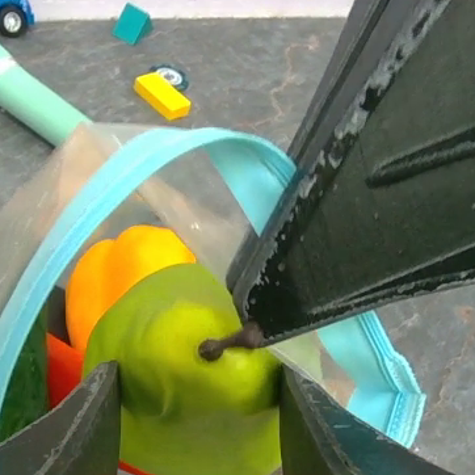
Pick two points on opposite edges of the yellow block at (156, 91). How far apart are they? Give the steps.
Actual size ≈ 5.5 cm
Edges: (139, 76), (184, 115)
Size in the image = sqrt((184 - 139)^2 + (115 - 76)^2) = 60 px
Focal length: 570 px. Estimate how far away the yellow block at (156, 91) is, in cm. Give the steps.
Depth = focal length * actual size / size in the image = 570 * 5.5 / 60 = 52.2 cm
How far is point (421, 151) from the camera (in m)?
0.10
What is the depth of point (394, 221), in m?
0.10
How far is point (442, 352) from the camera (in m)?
0.45
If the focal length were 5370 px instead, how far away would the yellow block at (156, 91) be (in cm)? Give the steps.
Depth = focal length * actual size / size in the image = 5370 * 5.5 / 60 = 492.2 cm
